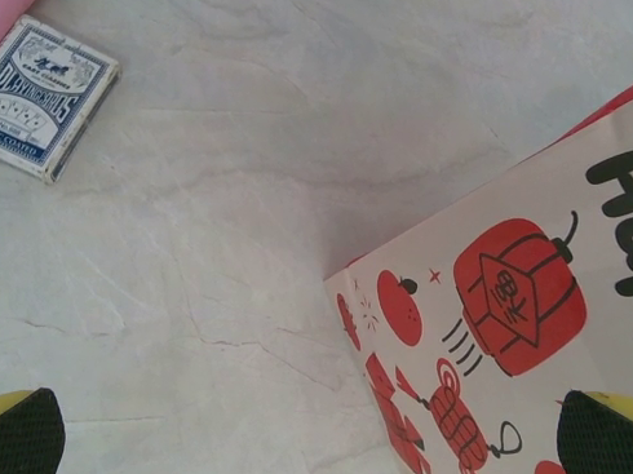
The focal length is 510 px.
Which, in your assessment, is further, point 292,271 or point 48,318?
point 292,271

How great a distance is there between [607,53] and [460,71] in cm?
17.2

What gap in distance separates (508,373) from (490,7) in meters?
0.384

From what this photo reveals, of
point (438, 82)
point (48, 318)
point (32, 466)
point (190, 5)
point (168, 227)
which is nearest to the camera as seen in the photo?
point (32, 466)

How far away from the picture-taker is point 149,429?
11.67 inches

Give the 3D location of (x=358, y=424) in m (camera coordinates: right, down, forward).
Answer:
(0.027, 0.122, 0.333)

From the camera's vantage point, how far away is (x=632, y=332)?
13.0cm

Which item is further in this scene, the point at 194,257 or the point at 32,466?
the point at 194,257

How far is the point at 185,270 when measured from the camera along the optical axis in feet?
1.062

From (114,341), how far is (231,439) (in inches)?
3.64

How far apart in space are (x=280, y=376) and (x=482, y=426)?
14.8cm

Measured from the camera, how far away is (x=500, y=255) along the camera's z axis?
0.167m

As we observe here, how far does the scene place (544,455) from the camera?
0.179 metres

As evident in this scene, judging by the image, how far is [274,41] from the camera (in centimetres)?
38.2

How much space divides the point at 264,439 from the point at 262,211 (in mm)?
147

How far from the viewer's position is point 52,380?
0.288 meters

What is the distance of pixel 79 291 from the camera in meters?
0.302

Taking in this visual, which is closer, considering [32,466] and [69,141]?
[32,466]

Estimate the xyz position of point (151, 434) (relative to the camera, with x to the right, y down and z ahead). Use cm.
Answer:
(-9.7, 11.6, 29.6)

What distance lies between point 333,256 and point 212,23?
0.635 feet

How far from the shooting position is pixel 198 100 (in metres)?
0.353

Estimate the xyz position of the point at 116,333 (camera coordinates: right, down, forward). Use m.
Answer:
(-0.120, 0.058, 0.303)

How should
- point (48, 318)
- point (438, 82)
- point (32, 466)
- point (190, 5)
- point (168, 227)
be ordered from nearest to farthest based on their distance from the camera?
point (32, 466) → point (48, 318) → point (168, 227) → point (190, 5) → point (438, 82)
